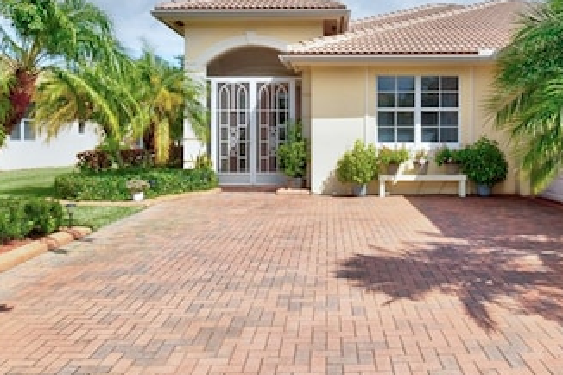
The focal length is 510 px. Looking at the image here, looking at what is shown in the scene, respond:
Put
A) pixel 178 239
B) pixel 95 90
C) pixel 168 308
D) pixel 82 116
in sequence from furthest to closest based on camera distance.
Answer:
pixel 82 116, pixel 95 90, pixel 178 239, pixel 168 308

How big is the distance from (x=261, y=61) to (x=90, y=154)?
664 cm

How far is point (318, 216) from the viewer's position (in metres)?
11.4

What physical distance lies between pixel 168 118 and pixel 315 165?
4.72 meters

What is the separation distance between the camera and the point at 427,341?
484 centimetres

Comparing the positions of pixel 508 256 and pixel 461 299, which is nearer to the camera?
pixel 461 299

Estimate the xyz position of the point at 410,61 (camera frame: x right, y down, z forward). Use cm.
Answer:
(363, -357, 1390)

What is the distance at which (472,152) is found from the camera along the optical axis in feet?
46.0

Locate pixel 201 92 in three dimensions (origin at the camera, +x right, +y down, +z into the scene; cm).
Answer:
(-250, -302, 1571)

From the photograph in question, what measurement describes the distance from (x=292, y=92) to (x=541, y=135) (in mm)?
11161

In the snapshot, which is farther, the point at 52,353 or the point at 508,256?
the point at 508,256

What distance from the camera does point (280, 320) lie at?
5416 mm

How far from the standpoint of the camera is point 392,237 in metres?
9.23

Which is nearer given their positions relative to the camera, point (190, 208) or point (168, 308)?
point (168, 308)

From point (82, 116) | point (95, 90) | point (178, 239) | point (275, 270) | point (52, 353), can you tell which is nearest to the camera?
point (52, 353)

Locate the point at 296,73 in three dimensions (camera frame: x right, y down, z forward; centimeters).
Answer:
(51, -387, 1670)

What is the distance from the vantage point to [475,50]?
13573 millimetres

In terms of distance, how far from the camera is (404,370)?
4.29 m

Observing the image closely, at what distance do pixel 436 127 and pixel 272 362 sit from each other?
37.8ft

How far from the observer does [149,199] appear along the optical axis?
1416cm

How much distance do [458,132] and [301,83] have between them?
506 cm

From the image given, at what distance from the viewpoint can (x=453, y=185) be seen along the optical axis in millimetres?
14617

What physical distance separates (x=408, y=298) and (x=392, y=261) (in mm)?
1640
